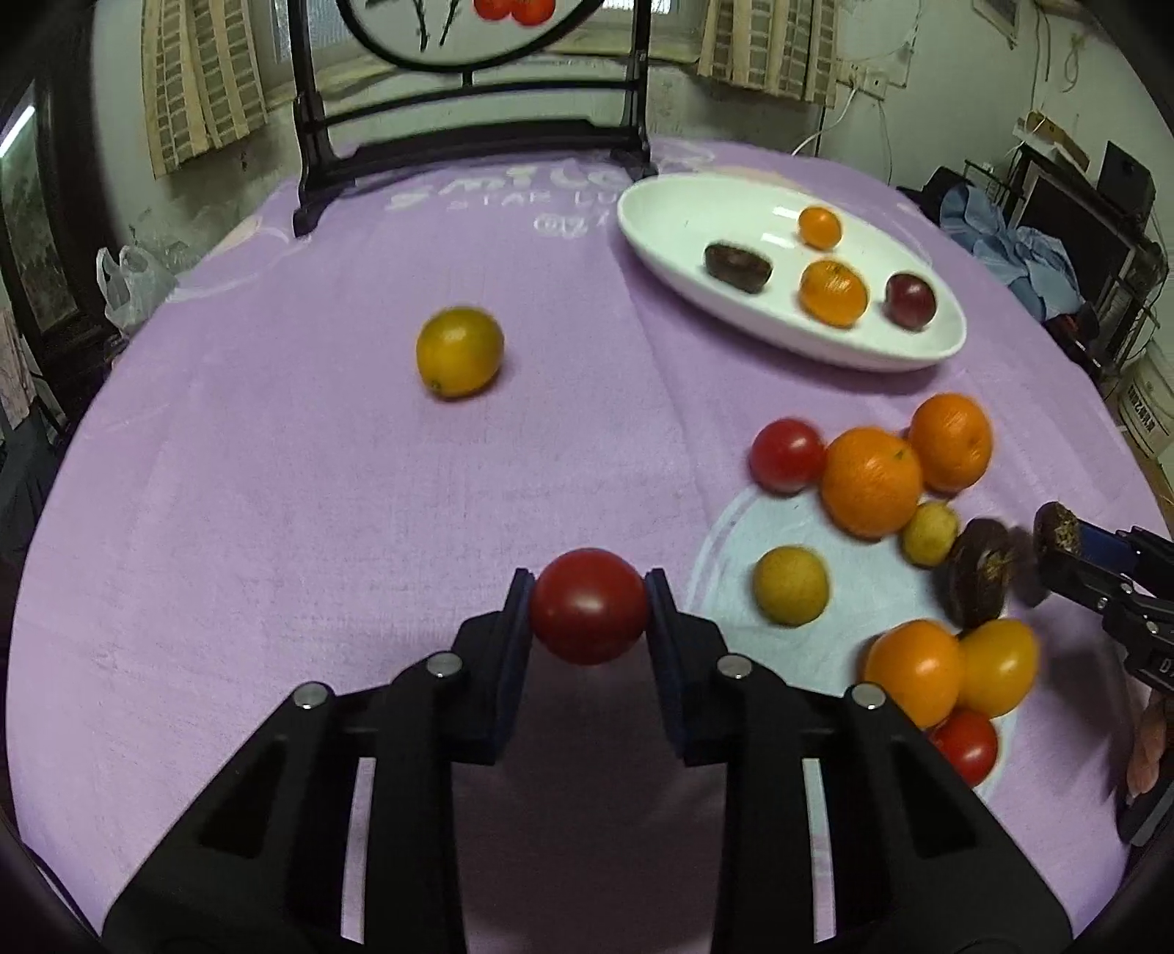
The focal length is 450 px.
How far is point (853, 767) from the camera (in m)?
0.051
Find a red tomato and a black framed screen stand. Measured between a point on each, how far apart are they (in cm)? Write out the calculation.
Red tomato: at (588, 616), depth ~ 9.7 cm
Black framed screen stand: at (469, 132), depth ~ 35.6 cm
Difference across the image ~ 39.1 cm
Depth difference = 35.6 - 9.7 = 25.9 cm
Straight-line distance = sqrt(difference across the image**2 + depth difference**2) = sqrt(39.1**2 + 25.9**2) = 46.9 cm
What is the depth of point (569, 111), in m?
0.799
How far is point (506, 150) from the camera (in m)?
0.373
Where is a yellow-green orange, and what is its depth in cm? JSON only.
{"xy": [459, 352], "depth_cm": 17.4}
